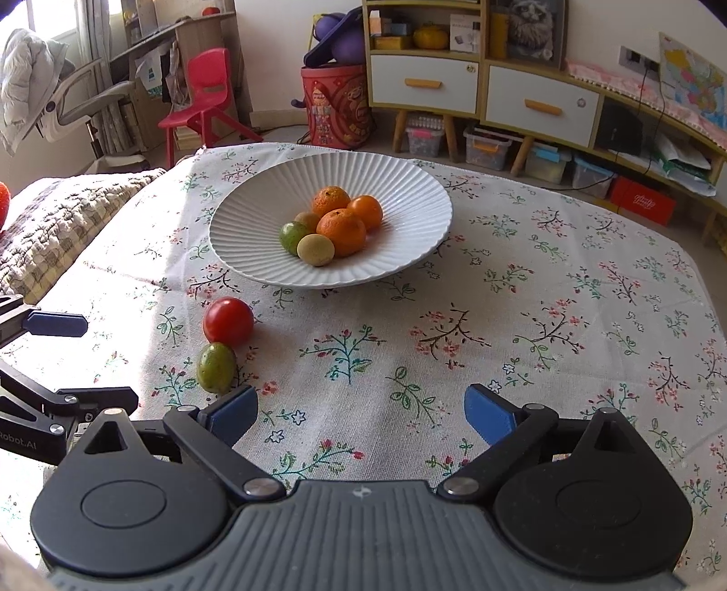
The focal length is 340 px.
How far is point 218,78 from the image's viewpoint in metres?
1.105

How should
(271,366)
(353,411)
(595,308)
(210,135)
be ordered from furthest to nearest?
(210,135), (595,308), (271,366), (353,411)

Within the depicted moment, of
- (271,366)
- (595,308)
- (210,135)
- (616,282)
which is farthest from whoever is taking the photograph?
(210,135)

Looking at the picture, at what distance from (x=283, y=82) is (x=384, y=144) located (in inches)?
26.01

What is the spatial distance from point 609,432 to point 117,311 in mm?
362

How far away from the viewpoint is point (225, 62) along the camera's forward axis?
1.030m

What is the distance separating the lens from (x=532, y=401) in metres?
0.195

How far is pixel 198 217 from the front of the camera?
1.157 ft

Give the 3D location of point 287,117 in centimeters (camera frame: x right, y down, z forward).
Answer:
(-36.2, -94.9, 145.6)

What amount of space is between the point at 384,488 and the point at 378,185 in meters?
0.317

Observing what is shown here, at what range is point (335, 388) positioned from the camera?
8.26 inches

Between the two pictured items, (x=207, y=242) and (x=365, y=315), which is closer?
(x=365, y=315)

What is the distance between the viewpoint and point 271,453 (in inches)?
7.16

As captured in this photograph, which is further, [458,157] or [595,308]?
[458,157]

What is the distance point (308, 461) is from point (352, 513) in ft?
0.458

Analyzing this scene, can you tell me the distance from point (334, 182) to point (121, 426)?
321 millimetres

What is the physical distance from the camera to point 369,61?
3.003 feet

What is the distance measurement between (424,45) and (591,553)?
1.307m

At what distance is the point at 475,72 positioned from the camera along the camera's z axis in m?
0.819

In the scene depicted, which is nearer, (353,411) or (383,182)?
(353,411)

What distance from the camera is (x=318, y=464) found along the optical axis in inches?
6.87

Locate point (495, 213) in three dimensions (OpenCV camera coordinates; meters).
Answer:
(0.147, -0.105, 0.340)

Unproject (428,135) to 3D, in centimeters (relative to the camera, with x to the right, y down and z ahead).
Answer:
(24.4, -62.8, 109.4)
